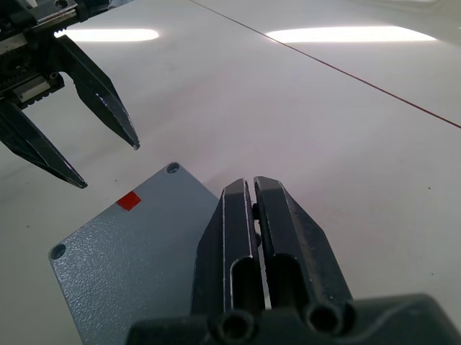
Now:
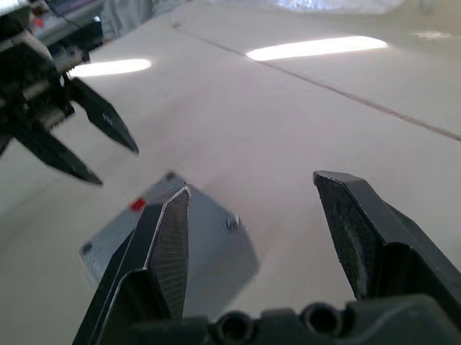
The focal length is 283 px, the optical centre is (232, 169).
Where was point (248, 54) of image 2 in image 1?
[270, 34]
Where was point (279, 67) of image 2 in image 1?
[305, 53]
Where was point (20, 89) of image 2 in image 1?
out of view
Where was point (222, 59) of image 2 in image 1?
[240, 37]
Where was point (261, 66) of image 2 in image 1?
[285, 50]
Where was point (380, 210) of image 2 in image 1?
on the gripper
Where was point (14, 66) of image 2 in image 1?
out of view
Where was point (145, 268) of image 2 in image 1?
on the gripper
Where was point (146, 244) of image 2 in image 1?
on the gripper
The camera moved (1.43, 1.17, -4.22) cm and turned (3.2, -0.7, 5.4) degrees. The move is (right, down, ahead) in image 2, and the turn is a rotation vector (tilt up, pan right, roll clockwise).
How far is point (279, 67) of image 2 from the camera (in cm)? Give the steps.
Same point in image 1: (305, 53)
Lens distortion: small
With the camera's turn undone = (305, 53) rotated by (-3.2, 0.7, -5.4) degrees = (297, 64)
Parallax in x = 297 − 279 = 18 px
Pixels from centre = 297 − 232 = 65 px
Depth = (focal length × move right − pixels from centre × move ahead) / parallax = (283 × 1.43 − 65 × (-4.22)) / 18 = (404.69 − (-274.3)) / 18 = 678.99 / 18 = 37.7 cm
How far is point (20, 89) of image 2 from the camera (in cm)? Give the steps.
Same point in image 1: out of view, so can't triangulate
Depth ≈ 17.6 cm
